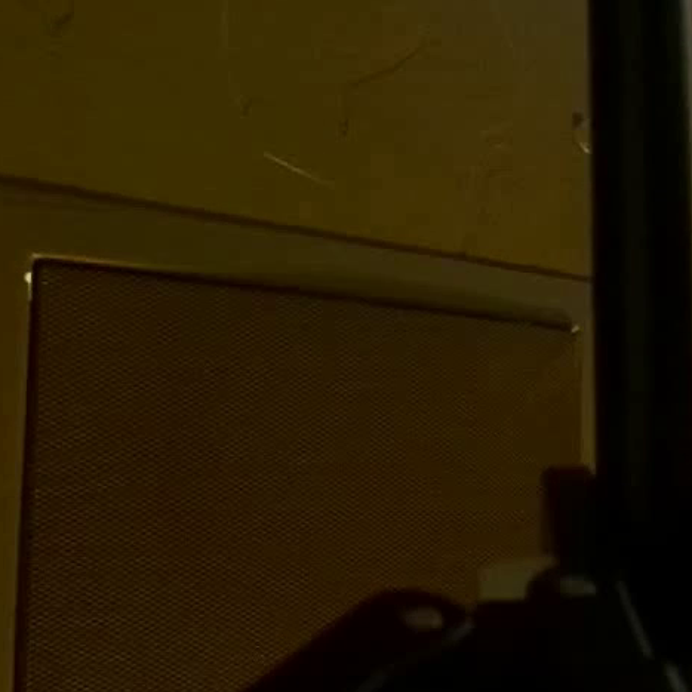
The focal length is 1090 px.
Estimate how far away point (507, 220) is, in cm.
43.0
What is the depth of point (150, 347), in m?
0.343
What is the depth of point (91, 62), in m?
0.334
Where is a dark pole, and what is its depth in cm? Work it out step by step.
Pixel: (649, 208)
Opposite edges: (593, 237), (690, 235)
Span in the image = sqrt((690 - 593)^2 + (237 - 235)^2) = 97 px
Physical span: about 1.3 cm
Depth = focal length * physical span / span in the image = 1090 * 1.3 / 97 = 14.6 cm
